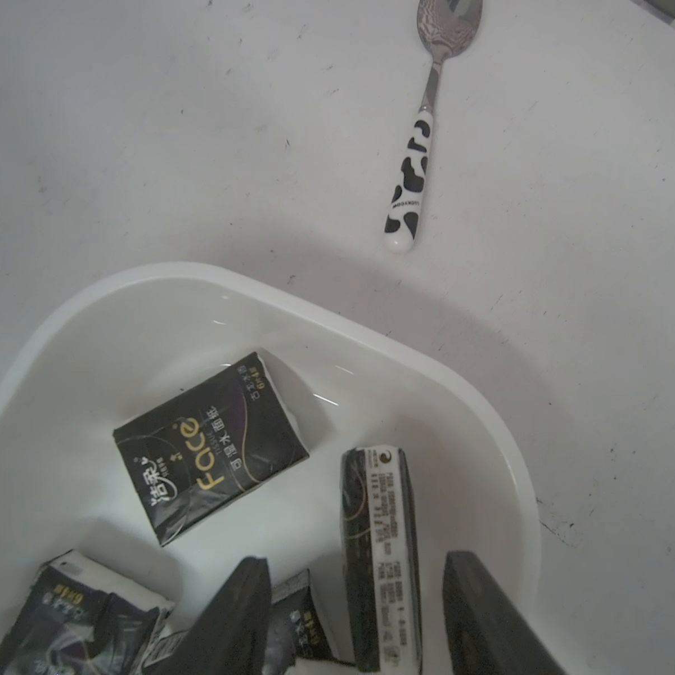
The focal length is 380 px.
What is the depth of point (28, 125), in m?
0.205
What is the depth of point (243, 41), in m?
0.223
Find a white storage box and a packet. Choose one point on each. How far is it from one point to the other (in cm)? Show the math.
White storage box: pixel (36, 495), depth ≈ 14.4 cm
Packet: pixel (201, 448), depth ≈ 14.9 cm
Offset across the image ≈ 6.3 cm
Depth offset = 14.9 - 14.4 = 0.5 cm
Distance = √(offset across the image² + depth offset²) = √(6.3² + 0.5²) = 6.3 cm
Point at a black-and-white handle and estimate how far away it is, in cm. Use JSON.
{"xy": [404, 214], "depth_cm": 19.6}
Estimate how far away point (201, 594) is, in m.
0.158
